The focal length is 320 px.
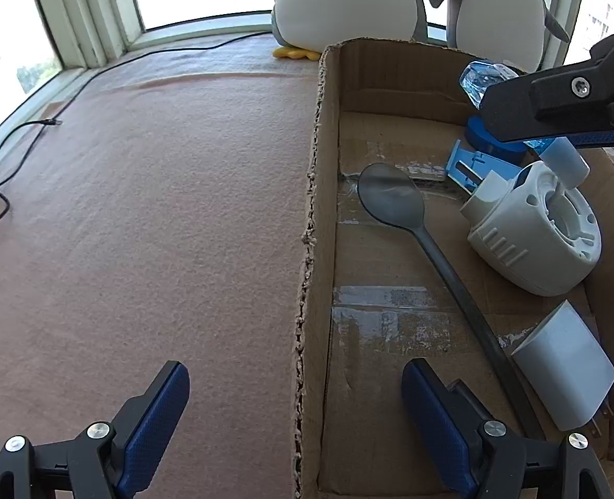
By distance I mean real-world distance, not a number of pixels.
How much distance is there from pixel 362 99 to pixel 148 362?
0.727ft

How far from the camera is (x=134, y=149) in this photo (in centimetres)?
22.7

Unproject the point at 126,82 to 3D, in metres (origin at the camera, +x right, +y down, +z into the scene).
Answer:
(-0.229, -0.223, 0.329)

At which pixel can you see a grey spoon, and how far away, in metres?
(389, 196), 0.174 metres

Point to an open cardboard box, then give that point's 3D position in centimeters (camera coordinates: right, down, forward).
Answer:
[318,243], at (0.3, -0.2, 9.3)

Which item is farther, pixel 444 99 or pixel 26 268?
pixel 444 99

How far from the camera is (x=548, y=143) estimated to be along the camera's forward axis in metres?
0.089

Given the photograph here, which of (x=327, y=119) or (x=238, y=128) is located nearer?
(x=327, y=119)

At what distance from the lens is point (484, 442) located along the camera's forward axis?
0.063 m

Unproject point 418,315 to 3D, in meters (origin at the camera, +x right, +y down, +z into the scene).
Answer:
(0.049, 0.028, 0.133)

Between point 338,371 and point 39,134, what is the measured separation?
433 millimetres

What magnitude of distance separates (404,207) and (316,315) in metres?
0.101

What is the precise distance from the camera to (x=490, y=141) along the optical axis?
18.6 cm

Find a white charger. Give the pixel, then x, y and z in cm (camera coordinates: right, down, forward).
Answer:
(560, 363), at (10.1, 4.2, 9.1)

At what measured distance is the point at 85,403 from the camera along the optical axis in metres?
0.113

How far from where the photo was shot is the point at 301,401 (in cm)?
6.0

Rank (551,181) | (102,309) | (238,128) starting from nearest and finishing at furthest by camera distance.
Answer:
(551,181)
(102,309)
(238,128)

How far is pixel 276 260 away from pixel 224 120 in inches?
5.75

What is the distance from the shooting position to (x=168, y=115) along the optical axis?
254 mm

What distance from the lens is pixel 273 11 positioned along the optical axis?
0.983 ft
